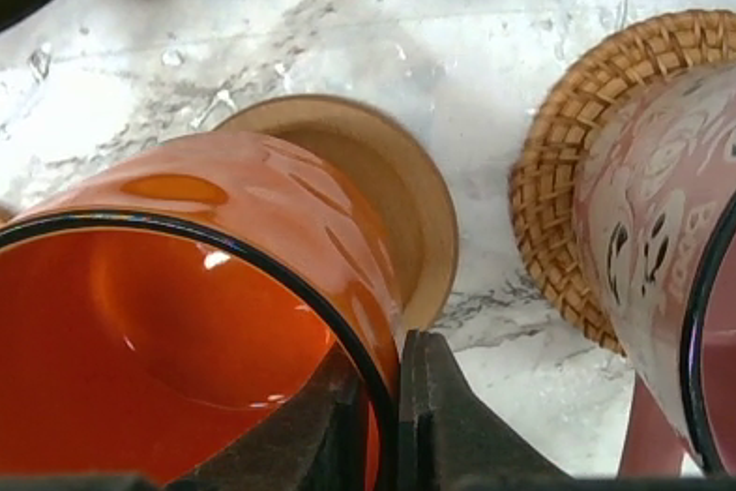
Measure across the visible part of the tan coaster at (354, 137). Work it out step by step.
Physical span ~ 7.4 cm
Opposite edges: (282, 97), (452, 277)
Apparent span = sqrt((452 - 282)**2 + (277 - 97)**2) = 248 px
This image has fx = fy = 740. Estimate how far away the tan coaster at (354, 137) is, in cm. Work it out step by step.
Distance = focal length * physical span / apparent span = 740 * 7.4 / 248 = 22.1 cm
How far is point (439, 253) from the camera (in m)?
0.225
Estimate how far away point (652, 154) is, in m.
0.146
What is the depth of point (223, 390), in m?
0.196
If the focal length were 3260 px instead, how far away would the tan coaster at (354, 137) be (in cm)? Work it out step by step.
Distance = focal length * physical span / apparent span = 3260 * 7.4 / 248 = 97.3 cm
